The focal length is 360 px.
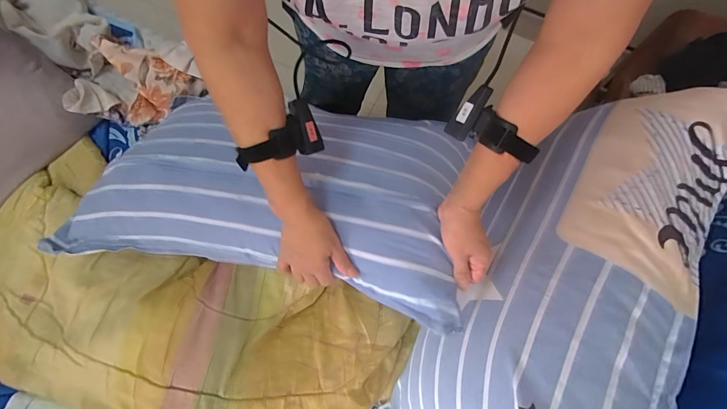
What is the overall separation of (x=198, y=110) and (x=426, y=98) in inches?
18.45

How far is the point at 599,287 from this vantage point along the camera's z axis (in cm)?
42.7

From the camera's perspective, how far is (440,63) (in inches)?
22.22

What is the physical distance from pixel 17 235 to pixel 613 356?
3.431 ft

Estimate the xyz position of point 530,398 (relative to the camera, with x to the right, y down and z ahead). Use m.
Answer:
(0.190, 0.220, 0.404)

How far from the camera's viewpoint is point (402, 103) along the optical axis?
74.0 centimetres

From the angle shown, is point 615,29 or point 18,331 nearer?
point 615,29

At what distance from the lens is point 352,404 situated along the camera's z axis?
622 mm

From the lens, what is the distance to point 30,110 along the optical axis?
2.476ft

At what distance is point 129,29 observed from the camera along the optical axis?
97.5cm

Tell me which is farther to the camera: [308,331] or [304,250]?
[308,331]

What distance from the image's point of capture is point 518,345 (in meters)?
0.44

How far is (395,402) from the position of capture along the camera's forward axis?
652 mm

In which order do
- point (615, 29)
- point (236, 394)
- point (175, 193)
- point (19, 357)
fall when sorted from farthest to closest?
point (19, 357)
point (236, 394)
point (175, 193)
point (615, 29)

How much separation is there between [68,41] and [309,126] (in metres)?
0.76

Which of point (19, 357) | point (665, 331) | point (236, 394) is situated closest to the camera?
point (665, 331)

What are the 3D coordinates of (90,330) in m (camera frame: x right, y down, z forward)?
(-0.506, 0.233, 0.660)

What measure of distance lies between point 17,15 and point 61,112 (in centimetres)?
25.8

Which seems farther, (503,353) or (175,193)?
(175,193)

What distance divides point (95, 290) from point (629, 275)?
879mm

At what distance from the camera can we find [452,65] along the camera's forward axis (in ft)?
1.87

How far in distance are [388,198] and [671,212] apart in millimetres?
364

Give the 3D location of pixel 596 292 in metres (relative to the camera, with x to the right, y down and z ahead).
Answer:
(0.279, 0.105, 0.426)
